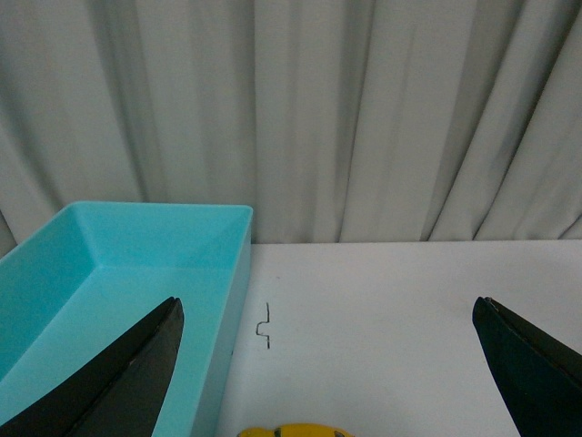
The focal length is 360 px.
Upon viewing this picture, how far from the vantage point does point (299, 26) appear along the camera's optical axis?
379mm

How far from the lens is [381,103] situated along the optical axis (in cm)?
42.6

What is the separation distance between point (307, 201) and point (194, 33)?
0.826 feet

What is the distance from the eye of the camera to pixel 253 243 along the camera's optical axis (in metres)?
0.560

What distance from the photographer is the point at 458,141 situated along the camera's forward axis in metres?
0.478

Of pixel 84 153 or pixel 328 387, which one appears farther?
pixel 84 153

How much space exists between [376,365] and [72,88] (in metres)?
0.447

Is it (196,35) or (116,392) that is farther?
(196,35)

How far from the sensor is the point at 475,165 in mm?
485

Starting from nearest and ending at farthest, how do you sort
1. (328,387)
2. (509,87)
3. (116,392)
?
(116,392) → (328,387) → (509,87)

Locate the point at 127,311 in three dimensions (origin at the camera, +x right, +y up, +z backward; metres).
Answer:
(-0.197, -0.107, -0.437)

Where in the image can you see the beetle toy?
[293,430]

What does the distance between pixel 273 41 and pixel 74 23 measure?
20.2 cm

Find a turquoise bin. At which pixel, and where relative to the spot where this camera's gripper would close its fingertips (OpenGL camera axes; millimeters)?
(137,265), offset (-222, -37, -403)

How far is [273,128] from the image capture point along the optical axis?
0.440 meters

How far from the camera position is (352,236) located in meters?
0.555

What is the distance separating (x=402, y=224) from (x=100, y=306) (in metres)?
0.426

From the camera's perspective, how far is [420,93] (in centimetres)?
42.3

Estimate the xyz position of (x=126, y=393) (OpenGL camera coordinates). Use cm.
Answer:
(-3.3, -3.4, -7.2)
